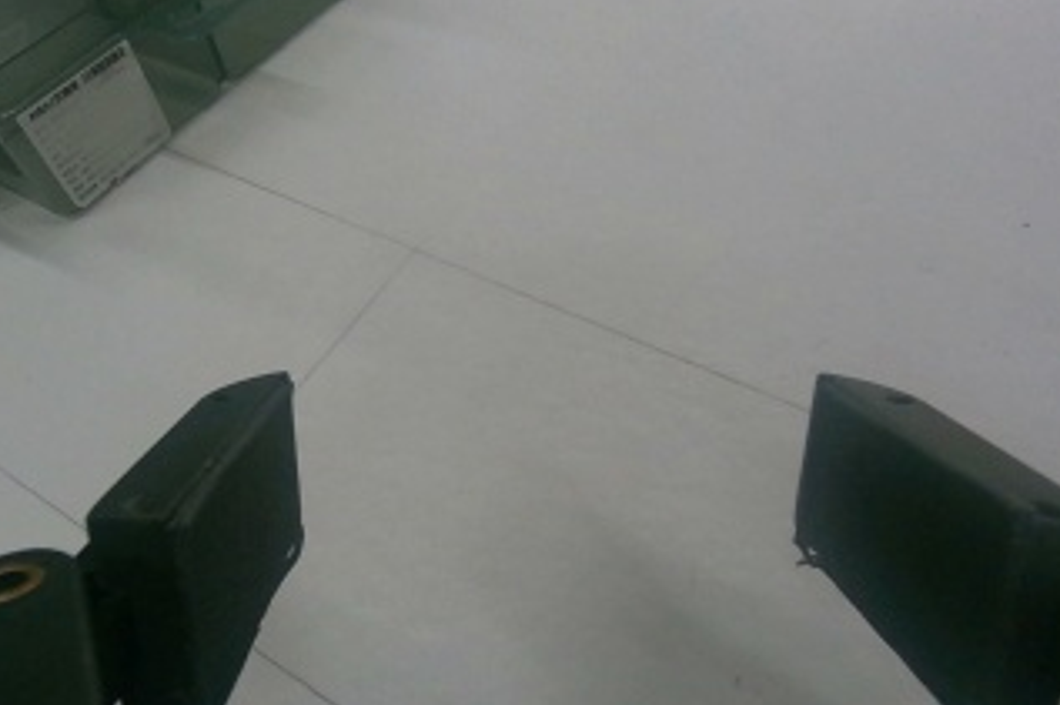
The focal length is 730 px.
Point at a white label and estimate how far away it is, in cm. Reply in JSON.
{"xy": [95, 128], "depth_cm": 18.3}
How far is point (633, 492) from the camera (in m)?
0.141
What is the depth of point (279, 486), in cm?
8.9
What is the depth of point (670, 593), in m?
0.130
